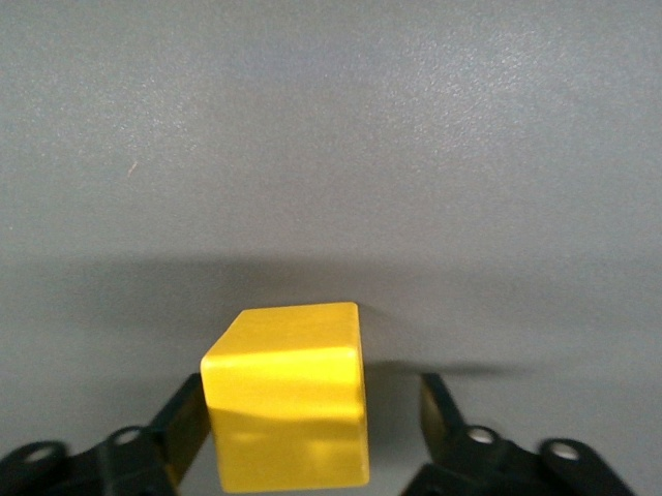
Operator: how far apart the yellow block @ (289,399) and the point at (107,260)
Use inches.
Robot: 4.2 inches
Operator: Measure how far the point at (98,23) and the point at (633,388) are from each other. Use inches.
Robot: 10.7 inches
Operator: What depth would a depth sensor at the camera report for the point at (98,23)? Use inches.
Robot: 6.2 inches
Operator: The yellow block @ (289,399) is how far from the camera? Use inches.
Robot: 4.7 inches
